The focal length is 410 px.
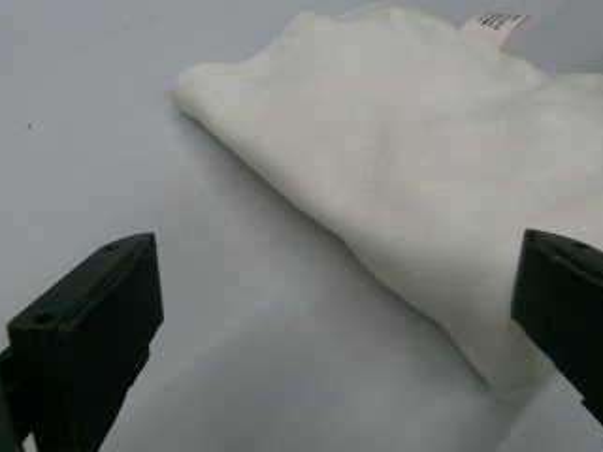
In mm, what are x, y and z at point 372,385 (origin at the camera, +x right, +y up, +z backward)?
(22, -50, -127)

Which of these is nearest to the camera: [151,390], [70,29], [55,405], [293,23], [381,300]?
[55,405]

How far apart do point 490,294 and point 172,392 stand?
9.5 centimetres

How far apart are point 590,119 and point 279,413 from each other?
0.15 m

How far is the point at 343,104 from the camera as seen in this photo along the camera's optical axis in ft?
0.55

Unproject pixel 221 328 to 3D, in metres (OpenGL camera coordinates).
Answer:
(-0.027, -0.034, -0.135)

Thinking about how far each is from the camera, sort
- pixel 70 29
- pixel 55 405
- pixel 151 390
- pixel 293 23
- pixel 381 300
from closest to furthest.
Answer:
pixel 55 405 → pixel 151 390 → pixel 381 300 → pixel 293 23 → pixel 70 29

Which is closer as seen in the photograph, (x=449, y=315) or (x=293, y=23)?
(x=449, y=315)

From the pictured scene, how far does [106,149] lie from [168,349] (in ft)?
0.32

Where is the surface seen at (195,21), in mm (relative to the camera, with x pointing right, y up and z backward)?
(-63, 120, -238)

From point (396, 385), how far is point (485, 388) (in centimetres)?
2.8

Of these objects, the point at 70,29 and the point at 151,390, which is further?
the point at 70,29

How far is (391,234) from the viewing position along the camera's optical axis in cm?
13.1

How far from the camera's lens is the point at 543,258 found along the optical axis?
3.22 inches

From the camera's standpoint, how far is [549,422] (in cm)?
12.4

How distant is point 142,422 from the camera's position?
0.12m

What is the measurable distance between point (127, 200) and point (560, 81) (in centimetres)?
18.3

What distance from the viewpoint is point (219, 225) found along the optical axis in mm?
158

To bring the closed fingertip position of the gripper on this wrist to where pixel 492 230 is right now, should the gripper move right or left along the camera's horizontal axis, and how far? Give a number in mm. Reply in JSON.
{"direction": "right", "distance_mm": 43}

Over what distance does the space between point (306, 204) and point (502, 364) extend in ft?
0.26

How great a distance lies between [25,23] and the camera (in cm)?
23.1

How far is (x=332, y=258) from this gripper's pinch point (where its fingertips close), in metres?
0.04

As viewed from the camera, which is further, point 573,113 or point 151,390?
point 573,113

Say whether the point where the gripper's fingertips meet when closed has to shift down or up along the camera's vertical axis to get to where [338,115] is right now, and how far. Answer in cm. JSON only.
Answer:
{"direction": "up", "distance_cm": 5.2}

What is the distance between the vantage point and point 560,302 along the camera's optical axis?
0.259 ft

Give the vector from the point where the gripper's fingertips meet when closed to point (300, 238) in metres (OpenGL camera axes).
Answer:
(-0.007, 0.003, -0.043)

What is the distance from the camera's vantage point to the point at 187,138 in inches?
7.25
